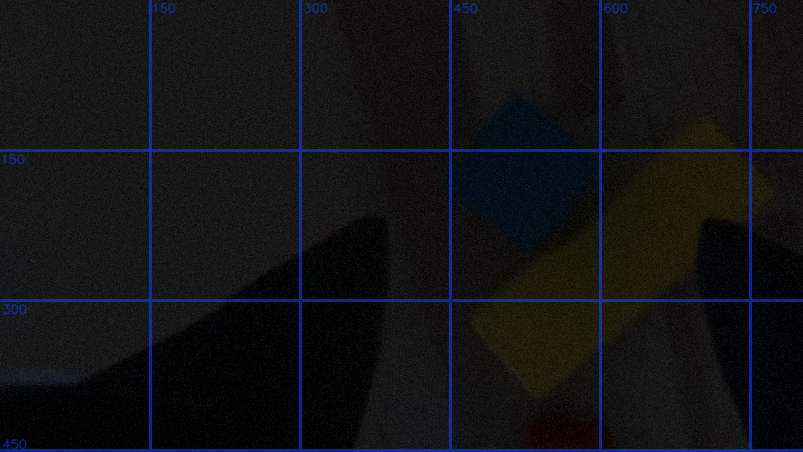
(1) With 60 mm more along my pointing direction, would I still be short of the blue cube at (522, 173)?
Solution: yes
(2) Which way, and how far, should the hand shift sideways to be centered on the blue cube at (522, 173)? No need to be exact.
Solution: left: 3 mm
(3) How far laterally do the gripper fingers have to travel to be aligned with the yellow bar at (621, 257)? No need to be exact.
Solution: right: 26 mm
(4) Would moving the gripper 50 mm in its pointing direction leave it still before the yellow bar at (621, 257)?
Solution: yes
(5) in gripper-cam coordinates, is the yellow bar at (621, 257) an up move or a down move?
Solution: down
